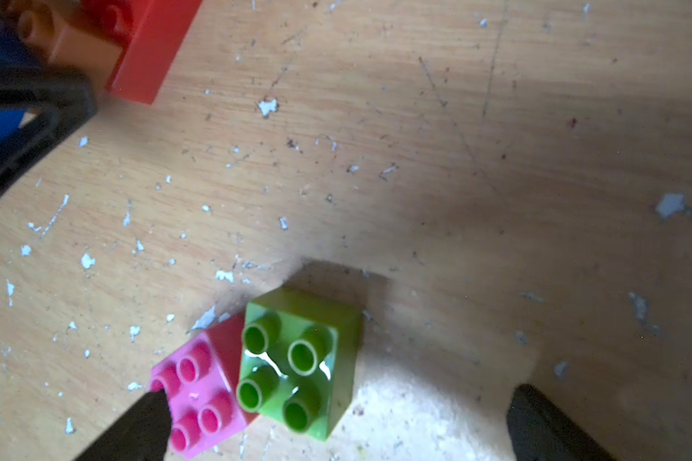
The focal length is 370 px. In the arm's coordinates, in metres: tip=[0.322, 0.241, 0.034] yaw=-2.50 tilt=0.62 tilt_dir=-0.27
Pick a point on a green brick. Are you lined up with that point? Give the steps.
Green brick: at (300, 361)
Going straight down, the gripper lands at: (347, 386)
Gap right in the image ≈ -0.011 m
Gap up in the image ≈ 0.007 m
Image right, in the arm's axes = (cos(yaw), sin(yaw)) = (cos(-2.50), sin(-2.50)) = (-0.801, -0.598)
Image up, in the arm's axes = (-sin(yaw), cos(yaw)) = (0.598, -0.801)
Move = gap right × image right + gap up × image up = -0.011 × (-0.801, -0.598) + 0.007 × (0.598, -0.801) = (0.013, 0.001) m
Target = tip + move = (0.322, 0.241) + (0.013, 0.001) = (0.335, 0.242) m
Distance to move = √(0.013² + 0.001²) = 0.013 m
Lined up (within 0.02 m)? 0.013 < 0.02, so yes
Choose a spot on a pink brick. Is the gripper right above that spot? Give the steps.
Pink brick: at (197, 400)
Going straight down, the gripper lands at: (347, 386)
Gap right in the image ≈ -0.052 m
Gap up in the image ≈ -0.012 m
Image right, in the arm's axes = (cos(yaw), sin(yaw)) = (cos(-2.50), sin(-2.50)) = (-0.801, -0.598)
Image up, in the arm's axes = (-sin(yaw), cos(yaw)) = (0.598, -0.801)
Move = gap right × image right + gap up × image up = -0.052 × (-0.801, -0.598) + (-0.012) × (0.598, -0.801) = (0.034, 0.041) m
Target = tip + move = (0.322, 0.241) + (0.034, 0.041) = (0.356, 0.282) m
Distance to move = √(0.034² + 0.041²) = 0.053 m
Lined up (within 0.02 m)? 0.053 ≥ 0.02, so no
